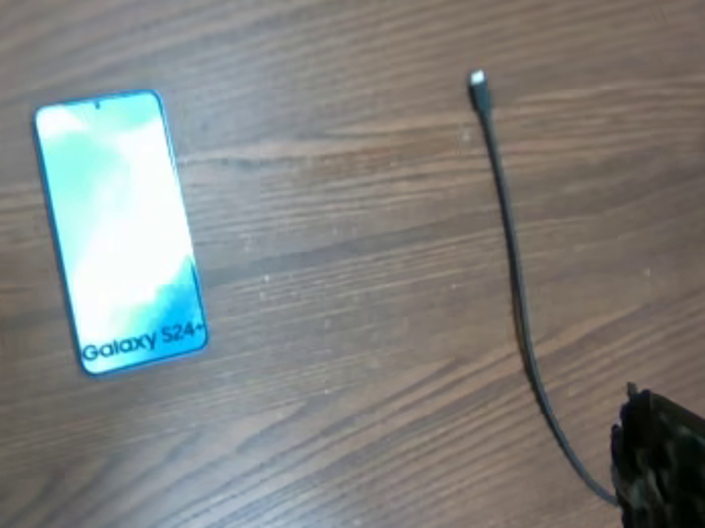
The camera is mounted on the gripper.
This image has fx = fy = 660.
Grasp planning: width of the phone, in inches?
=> 3.0
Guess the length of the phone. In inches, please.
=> 6.1
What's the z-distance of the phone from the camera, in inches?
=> 15.1
